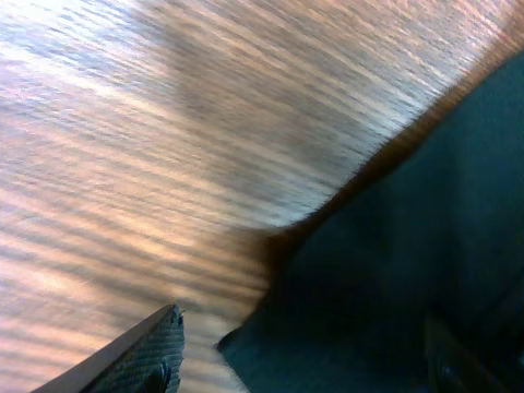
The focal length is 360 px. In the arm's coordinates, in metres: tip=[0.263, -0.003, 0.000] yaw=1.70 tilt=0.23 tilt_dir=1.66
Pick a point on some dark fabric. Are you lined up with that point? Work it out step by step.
Dark fabric: at (505, 224)
Going straight down, the gripper lands at: (294, 294)
Gap right in the picture: about 0.063 m
Gap up in the picture: about 0.019 m
Picture right, in the arm's axes = (cos(yaw), sin(yaw)) = (cos(1.70), sin(1.70)) = (-0.129, 0.992)
Picture up, in the arm's axes = (-sin(yaw), cos(yaw)) = (-0.992, -0.129)
Move = gap right * picture right + gap up * picture up = 0.063 * (-0.129, 0.992) + 0.019 * (-0.992, -0.129) = (-0.027, 0.060) m
New position = tip + move = (0.263, -0.003) + (-0.027, 0.060) = (0.236, 0.057) m
Length of the move = sqrt((-0.027)^2 + 0.060^2) = 0.066 m
Lined up (within 0.02 m)? 0.066 >= 0.02, so no
